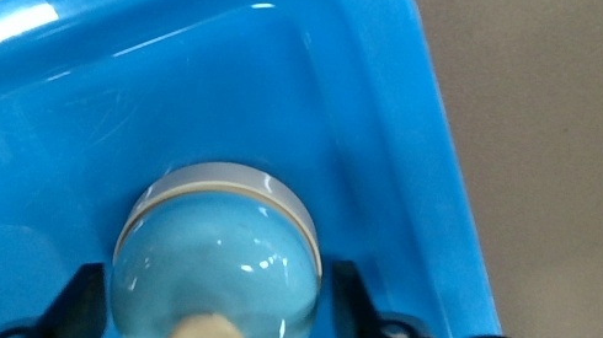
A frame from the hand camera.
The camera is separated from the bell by 12.0 centimeters.
